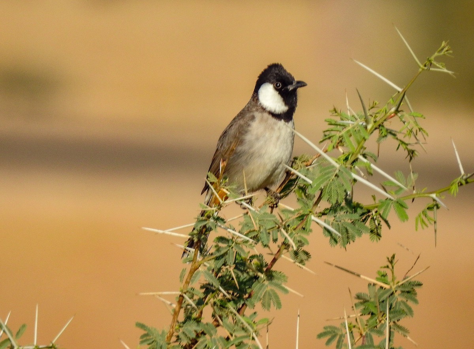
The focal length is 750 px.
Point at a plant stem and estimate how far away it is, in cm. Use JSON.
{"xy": [420, 195], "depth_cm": 61.1}
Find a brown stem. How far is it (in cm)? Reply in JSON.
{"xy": [183, 290], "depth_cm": 63.1}
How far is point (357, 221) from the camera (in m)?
0.646
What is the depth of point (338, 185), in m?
0.636
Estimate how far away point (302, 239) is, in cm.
63.7
